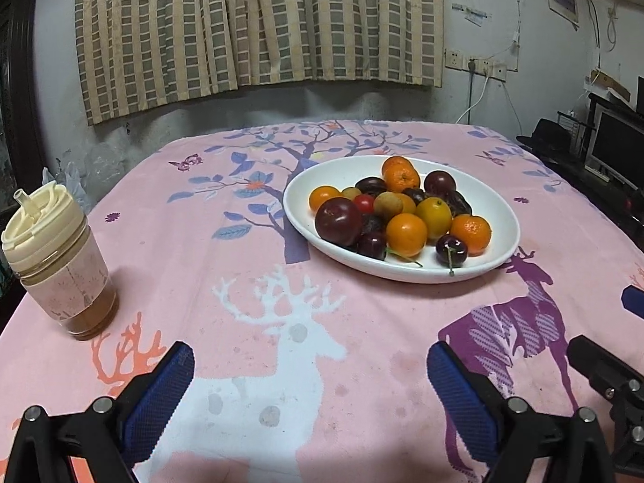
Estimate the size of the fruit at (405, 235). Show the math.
True span ≈ 3.8 cm
Edges: (396, 255), (416, 215)
Span in pixels = √((416 − 396)² + (255 − 215)²) = 45 px
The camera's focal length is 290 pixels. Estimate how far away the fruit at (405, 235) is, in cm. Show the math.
Depth = focal length × true span / span in pixels = 290 × 3.8 / 45 = 24.5 cm
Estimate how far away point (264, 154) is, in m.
0.465
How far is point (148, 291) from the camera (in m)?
0.233
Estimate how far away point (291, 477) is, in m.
0.124
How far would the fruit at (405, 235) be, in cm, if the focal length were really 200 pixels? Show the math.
Depth = focal length × true span / span in pixels = 200 × 3.8 / 45 = 16.9 cm
